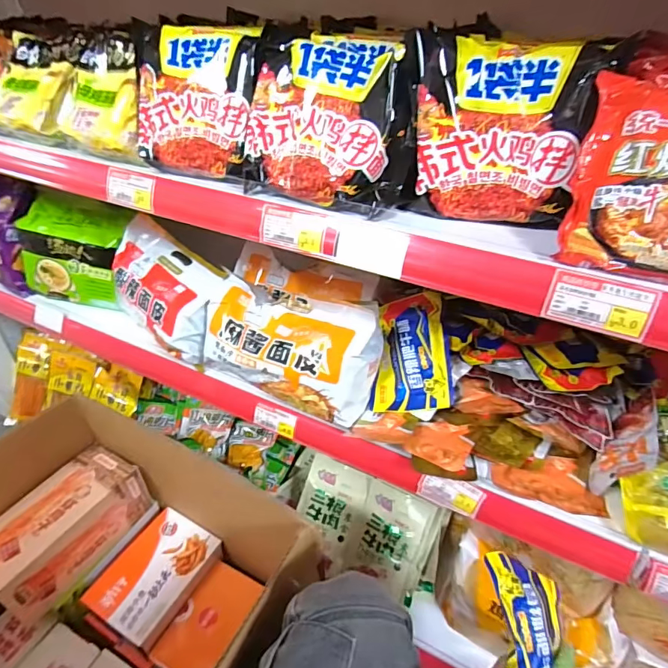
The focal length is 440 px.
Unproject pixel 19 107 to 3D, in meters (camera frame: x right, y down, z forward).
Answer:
(-0.399, -0.287, 0.558)

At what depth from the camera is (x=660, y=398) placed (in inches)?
21.78

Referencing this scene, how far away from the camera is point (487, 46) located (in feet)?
1.216

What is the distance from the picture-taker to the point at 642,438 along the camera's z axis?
19.54 inches

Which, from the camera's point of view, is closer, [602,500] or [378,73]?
[378,73]

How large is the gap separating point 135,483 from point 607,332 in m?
0.709

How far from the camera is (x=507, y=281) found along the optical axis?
37.6 cm

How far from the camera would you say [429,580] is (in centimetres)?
76.6

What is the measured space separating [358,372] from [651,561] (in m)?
0.371

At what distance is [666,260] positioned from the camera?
318 mm

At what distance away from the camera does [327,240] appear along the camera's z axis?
0.426 meters

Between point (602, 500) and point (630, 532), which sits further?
point (602, 500)

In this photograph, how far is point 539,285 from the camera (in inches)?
14.25

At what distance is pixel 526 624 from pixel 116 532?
617 millimetres

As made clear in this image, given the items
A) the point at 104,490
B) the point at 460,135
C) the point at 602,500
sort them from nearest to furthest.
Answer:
1. the point at 460,135
2. the point at 602,500
3. the point at 104,490

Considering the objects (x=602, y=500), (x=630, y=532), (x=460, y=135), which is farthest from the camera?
(x=602, y=500)

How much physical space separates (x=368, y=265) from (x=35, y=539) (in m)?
0.621

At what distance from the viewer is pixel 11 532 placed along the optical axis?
0.637m

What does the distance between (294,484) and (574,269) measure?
0.682 metres

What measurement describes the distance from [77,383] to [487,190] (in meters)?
0.929

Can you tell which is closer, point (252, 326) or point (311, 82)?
point (311, 82)

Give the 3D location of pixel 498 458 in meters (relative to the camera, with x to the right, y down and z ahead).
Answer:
(0.195, 0.148, 0.521)

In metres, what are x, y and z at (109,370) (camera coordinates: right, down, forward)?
(-0.497, 0.080, 0.974)
